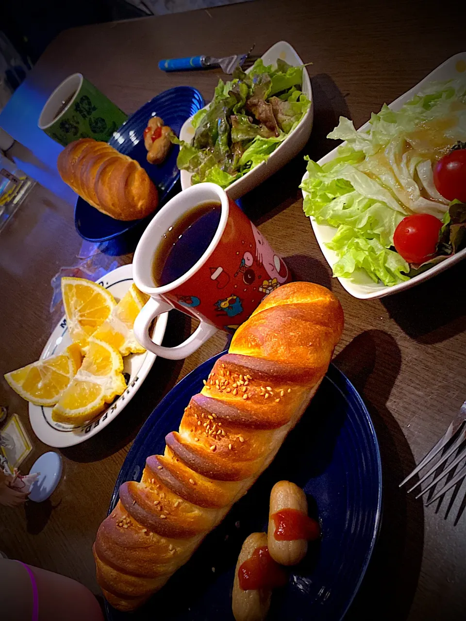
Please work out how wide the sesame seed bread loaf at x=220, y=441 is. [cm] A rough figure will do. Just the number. 6
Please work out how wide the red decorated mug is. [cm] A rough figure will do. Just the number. 9
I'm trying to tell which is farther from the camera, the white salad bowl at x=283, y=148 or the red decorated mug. white salad bowl
